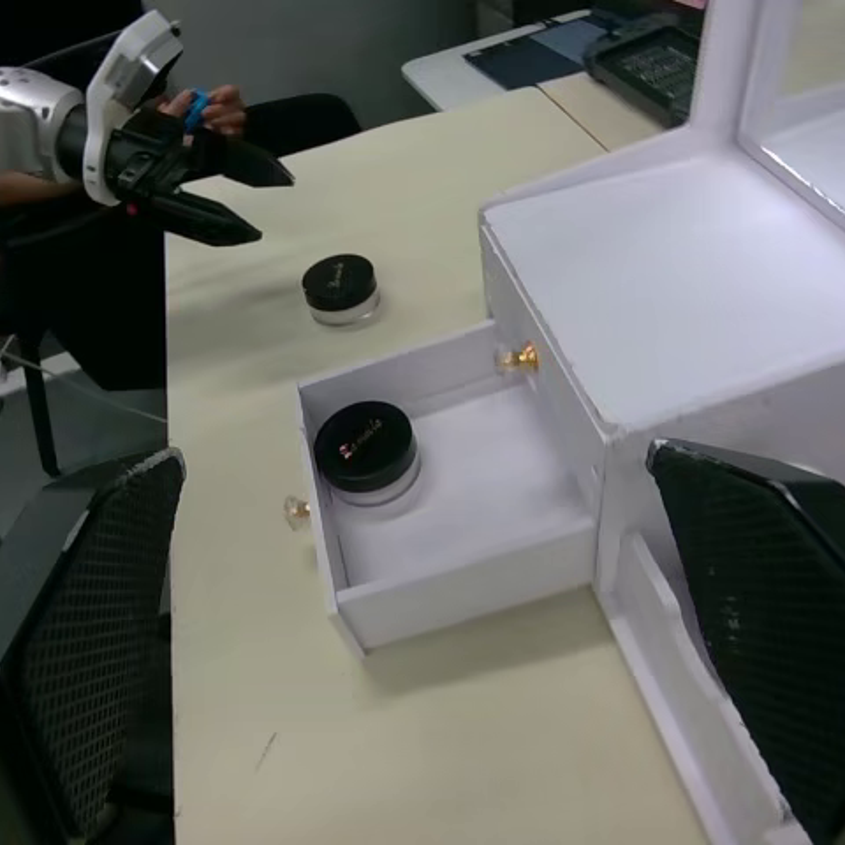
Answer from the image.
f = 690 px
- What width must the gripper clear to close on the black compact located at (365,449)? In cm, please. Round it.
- approx. 5cm
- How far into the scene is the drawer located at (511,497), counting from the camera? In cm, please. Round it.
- approx. 36cm
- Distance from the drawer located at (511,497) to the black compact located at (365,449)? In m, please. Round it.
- approx. 0.08m
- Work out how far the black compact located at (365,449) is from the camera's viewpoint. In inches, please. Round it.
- approx. 14in
